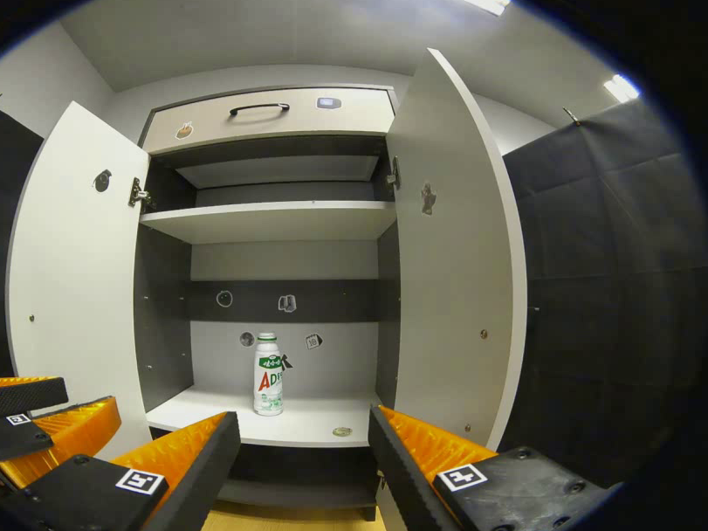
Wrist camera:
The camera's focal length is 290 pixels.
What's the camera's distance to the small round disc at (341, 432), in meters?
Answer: 0.421 m
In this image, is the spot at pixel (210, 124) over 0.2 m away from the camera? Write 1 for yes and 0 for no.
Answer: 1
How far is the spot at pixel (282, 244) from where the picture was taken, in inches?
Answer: 26.4 in
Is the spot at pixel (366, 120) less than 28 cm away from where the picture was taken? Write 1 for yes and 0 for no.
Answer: 0
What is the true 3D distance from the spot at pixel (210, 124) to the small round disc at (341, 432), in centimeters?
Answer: 71.2 cm
